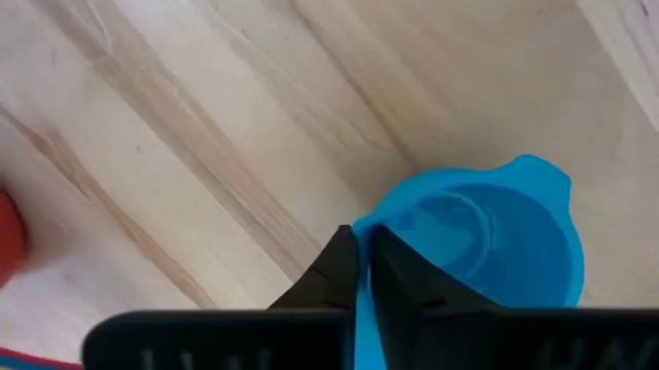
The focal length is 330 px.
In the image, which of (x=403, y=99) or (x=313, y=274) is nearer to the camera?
(x=313, y=274)

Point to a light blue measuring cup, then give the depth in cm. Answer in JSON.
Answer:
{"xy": [484, 247], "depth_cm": 12.9}

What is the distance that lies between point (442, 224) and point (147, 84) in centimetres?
12.4

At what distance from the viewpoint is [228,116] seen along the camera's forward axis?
125 millimetres

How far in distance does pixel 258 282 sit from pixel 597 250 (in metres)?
0.13

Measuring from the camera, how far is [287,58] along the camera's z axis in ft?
0.38

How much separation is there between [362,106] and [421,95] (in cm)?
2.1

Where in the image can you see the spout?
(535, 169)

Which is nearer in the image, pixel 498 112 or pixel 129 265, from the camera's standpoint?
pixel 498 112

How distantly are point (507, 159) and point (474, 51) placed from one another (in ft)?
0.13

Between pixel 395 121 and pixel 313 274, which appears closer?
pixel 313 274

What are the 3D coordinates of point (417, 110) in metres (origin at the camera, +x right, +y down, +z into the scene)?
(0.030, -0.027, 0.117)

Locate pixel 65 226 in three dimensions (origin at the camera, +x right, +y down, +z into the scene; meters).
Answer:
(-0.119, 0.017, 0.147)

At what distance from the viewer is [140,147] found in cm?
13.2

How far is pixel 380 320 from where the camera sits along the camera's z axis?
8.7cm

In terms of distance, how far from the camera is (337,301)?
0.06 metres

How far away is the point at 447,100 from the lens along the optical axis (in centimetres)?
11.4

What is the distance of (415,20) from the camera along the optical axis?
0.11 m

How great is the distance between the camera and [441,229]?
0.422 feet
